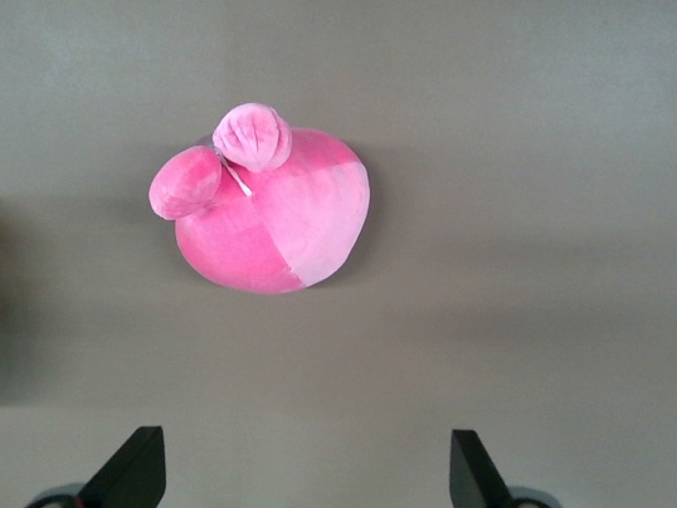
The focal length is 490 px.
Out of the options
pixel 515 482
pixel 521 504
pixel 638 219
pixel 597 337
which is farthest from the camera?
pixel 515 482

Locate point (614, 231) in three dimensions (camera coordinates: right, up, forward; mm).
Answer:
(312, 25, 543)

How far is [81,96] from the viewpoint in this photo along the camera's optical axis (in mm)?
503

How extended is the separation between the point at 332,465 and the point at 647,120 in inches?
21.46

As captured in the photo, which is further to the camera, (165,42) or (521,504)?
(165,42)

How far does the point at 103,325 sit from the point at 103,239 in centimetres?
10.3

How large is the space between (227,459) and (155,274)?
255 millimetres

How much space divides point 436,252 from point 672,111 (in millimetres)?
290

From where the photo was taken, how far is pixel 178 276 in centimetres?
55.3

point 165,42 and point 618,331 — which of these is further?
point 618,331

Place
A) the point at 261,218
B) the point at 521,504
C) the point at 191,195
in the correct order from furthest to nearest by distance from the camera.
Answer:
the point at 261,218 → the point at 191,195 → the point at 521,504

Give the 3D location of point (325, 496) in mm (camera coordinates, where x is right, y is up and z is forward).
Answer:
(-17, -318, 630)

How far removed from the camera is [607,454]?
0.618 meters

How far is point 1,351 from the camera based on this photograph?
0.574 m

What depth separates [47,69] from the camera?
1.630ft

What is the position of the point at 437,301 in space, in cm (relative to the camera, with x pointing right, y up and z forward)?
(11.4, -5.5, 56.2)

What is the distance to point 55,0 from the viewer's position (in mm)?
481

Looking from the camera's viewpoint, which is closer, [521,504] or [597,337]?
[521,504]

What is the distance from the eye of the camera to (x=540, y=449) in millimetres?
615

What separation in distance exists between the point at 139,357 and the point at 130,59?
33.1cm

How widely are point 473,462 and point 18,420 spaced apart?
65.8 cm

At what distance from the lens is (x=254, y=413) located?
0.598 m

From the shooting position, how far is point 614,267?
21.80 inches
